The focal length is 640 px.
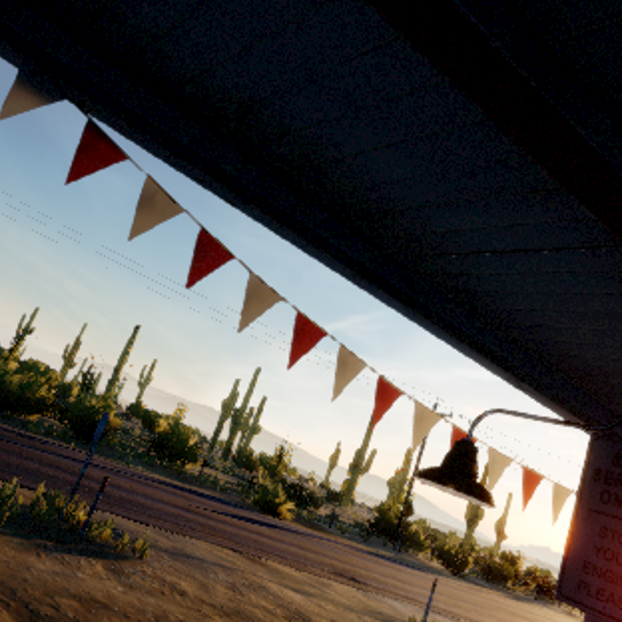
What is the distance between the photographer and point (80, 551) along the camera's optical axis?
934cm

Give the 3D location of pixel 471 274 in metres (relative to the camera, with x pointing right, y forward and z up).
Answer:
(1.23, 5.13, 0.32)

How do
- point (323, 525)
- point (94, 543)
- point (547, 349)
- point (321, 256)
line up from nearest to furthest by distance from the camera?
1. point (321, 256)
2. point (547, 349)
3. point (94, 543)
4. point (323, 525)

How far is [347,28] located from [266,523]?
69.3 ft

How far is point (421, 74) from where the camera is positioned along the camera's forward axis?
2979 mm

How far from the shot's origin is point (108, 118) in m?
3.93

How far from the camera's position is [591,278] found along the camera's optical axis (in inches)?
176

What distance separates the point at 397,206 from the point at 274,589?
9.75 metres

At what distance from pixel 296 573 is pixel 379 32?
46.9 ft

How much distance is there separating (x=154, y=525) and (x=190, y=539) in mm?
817

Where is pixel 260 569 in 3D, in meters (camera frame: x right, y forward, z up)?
(-1.13, 13.81, -5.25)

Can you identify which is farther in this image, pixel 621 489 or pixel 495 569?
pixel 495 569

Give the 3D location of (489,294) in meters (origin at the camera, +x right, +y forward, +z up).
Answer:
(1.43, 5.40, 0.18)

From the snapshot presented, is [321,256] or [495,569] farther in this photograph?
[495,569]

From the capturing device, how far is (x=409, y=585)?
71.3 feet

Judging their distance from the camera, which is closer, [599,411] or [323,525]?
[599,411]

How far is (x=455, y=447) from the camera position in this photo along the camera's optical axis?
4.12 metres

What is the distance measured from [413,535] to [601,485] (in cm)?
3616

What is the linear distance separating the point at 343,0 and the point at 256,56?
744 mm

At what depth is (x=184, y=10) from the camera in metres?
3.08

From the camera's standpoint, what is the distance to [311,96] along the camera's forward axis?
3.46 meters

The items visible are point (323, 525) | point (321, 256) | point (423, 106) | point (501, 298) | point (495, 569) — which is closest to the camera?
point (423, 106)

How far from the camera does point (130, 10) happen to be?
323 centimetres
